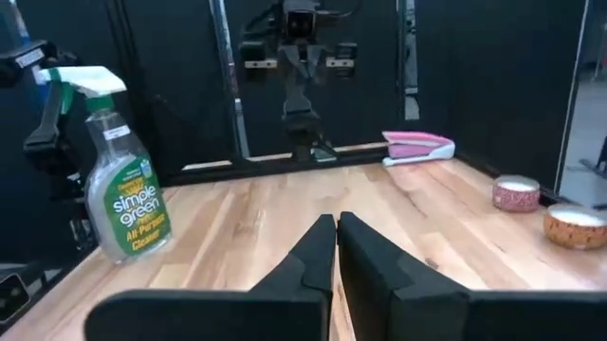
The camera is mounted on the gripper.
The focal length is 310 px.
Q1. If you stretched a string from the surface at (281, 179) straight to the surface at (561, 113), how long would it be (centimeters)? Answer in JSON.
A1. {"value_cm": 160.5}

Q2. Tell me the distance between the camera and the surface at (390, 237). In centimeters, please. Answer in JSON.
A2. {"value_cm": 44.2}

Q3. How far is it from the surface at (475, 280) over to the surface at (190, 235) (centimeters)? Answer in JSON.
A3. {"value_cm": 42.0}

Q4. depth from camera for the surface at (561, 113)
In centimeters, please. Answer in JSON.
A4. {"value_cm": 153.5}

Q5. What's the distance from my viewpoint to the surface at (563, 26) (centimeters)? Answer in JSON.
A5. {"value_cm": 140.4}

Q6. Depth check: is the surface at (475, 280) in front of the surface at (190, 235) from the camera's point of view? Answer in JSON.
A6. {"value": true}

